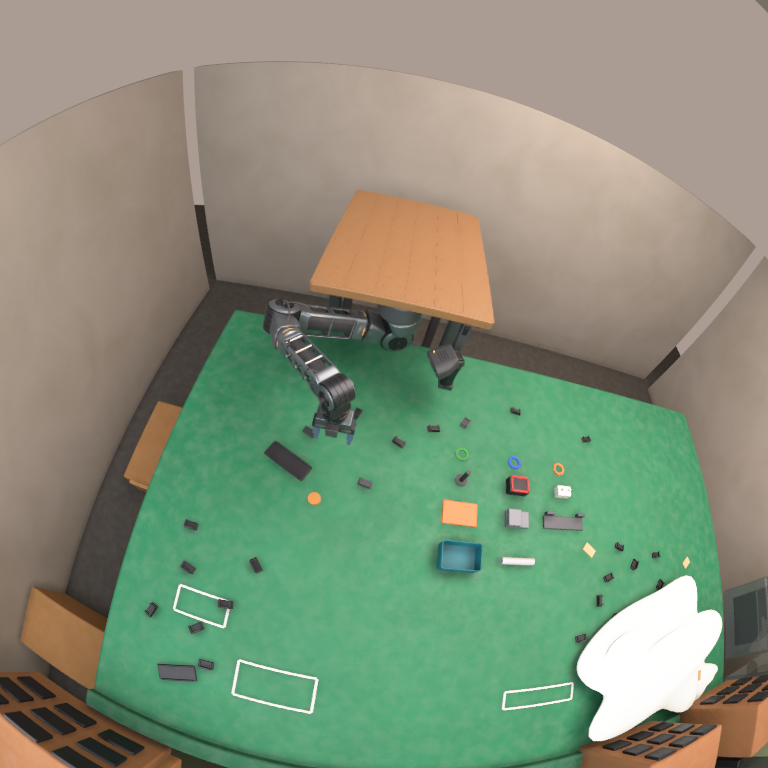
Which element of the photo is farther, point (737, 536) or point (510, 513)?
point (737, 536)

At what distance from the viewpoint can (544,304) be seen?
242.0 centimetres

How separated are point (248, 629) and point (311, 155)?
2.264 metres

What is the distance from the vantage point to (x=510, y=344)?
8.945 feet

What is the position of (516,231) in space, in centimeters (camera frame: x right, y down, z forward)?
(83.7, -96.3, 200.8)

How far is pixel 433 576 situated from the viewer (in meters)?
0.959

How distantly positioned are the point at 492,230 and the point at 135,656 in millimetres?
2645

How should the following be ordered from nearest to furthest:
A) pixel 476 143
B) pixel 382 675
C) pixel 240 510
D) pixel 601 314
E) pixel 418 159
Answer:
pixel 382 675, pixel 240 510, pixel 476 143, pixel 418 159, pixel 601 314

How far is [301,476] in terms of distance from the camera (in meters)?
1.076

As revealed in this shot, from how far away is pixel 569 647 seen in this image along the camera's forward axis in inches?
33.09

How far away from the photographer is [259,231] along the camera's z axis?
7.360 ft

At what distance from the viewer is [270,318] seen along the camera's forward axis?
38.87 inches

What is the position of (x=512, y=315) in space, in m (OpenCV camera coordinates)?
(0.976, -0.520, 2.558)

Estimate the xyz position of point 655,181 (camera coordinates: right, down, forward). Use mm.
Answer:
(1651, -1231, 1477)

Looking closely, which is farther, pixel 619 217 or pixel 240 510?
pixel 619 217

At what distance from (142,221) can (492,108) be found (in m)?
1.970

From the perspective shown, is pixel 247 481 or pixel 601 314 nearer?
pixel 247 481

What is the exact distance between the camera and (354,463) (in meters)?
1.142

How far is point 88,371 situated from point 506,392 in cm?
199.2

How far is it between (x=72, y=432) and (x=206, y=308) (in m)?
1.426

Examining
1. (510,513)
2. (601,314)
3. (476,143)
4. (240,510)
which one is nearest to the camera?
(240,510)

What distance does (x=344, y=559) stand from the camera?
37.54 inches

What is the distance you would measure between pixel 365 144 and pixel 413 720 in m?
2.518
